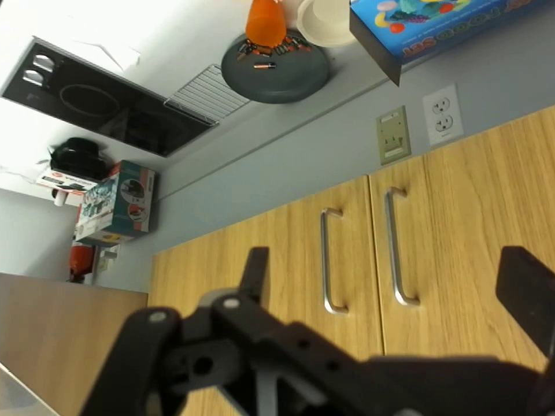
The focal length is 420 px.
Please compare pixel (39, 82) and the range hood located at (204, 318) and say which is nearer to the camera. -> Not visible.
How far does the metal handle located at (394, 249) sit from pixel (461, 134)? Roughly is fine. Say it as you would aloud. -> Forty-nine centimetres.
